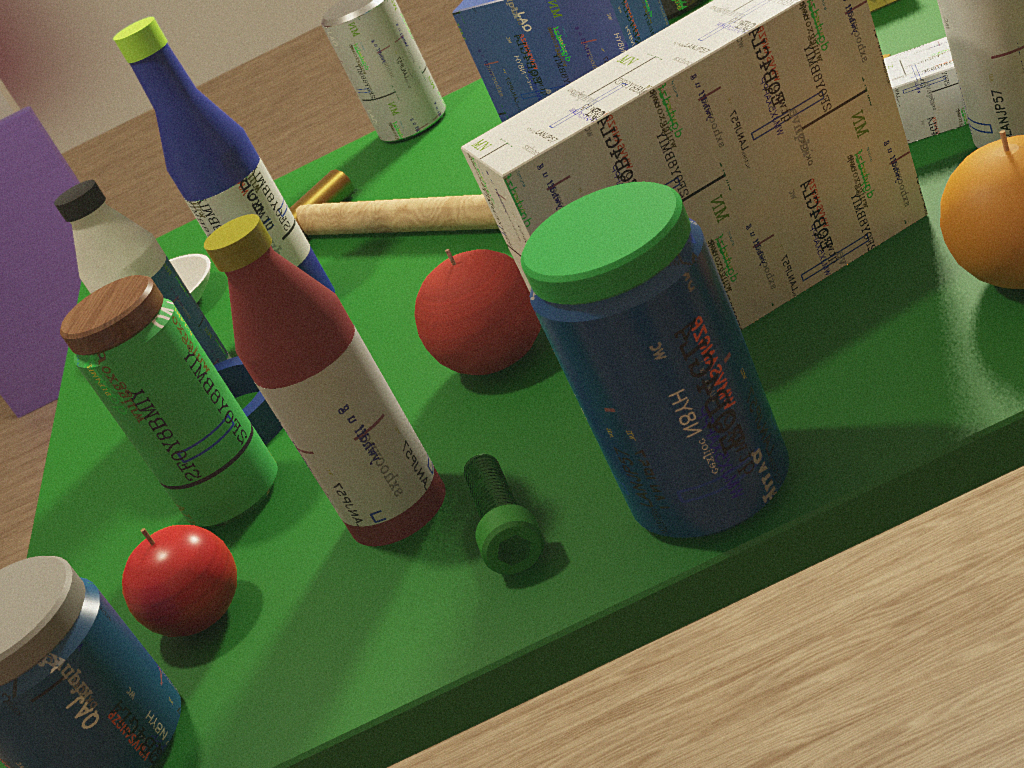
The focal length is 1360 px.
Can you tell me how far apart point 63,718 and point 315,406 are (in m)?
0.185

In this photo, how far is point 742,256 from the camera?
2.404ft

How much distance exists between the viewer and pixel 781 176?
722 mm

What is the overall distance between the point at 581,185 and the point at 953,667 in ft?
3.853

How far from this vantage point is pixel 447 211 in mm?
991

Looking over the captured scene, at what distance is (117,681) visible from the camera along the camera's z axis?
63.5 centimetres

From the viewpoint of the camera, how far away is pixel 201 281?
1071 millimetres

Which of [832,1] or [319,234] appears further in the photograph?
[319,234]

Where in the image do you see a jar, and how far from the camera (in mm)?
(169, 400), 758 mm

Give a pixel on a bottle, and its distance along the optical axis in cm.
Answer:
(210,150), 91.8 cm

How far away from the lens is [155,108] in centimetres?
91.6

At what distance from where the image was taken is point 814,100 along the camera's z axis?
0.712 meters

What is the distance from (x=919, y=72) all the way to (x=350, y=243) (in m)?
0.455

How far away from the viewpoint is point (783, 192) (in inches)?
28.61

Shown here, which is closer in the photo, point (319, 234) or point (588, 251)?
point (588, 251)

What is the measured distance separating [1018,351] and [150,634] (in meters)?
0.476

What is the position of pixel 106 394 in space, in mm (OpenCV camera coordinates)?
(-225, 6, 757)

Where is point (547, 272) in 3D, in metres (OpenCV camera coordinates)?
(0.015, -0.046, 0.565)

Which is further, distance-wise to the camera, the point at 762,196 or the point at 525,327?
the point at 525,327
